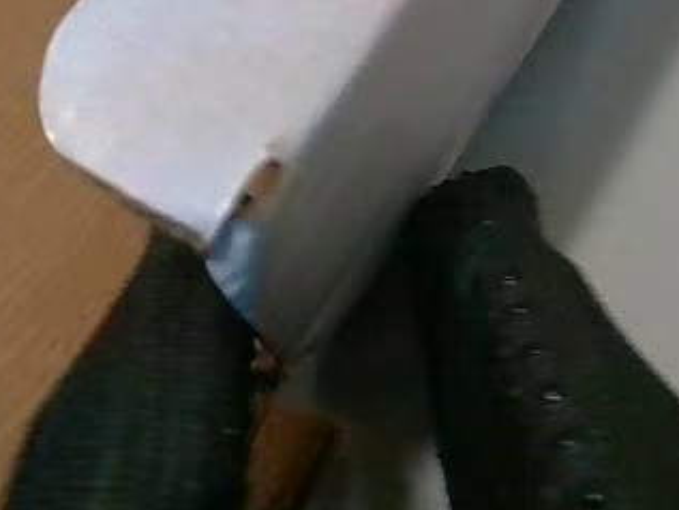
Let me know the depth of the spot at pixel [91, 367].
Its depth is about 2.6 inches.
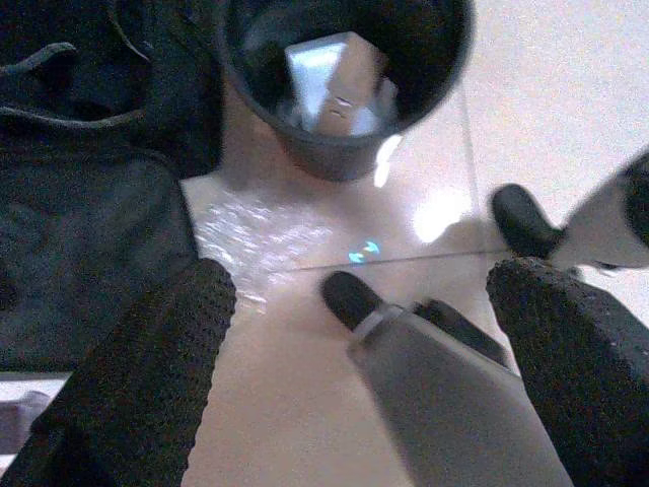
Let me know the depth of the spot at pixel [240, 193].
Its depth is about 22.9 inches.
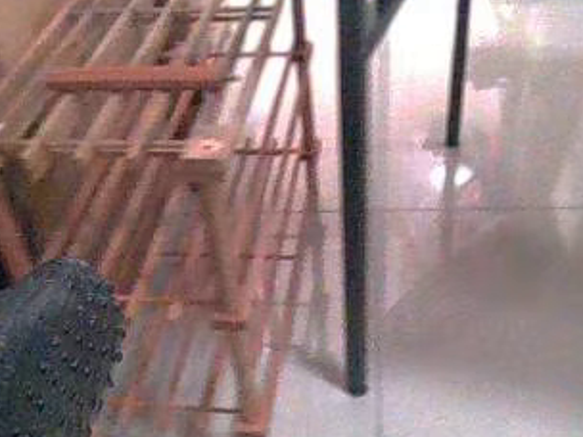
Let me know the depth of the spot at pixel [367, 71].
Its depth is about 26.9 inches.
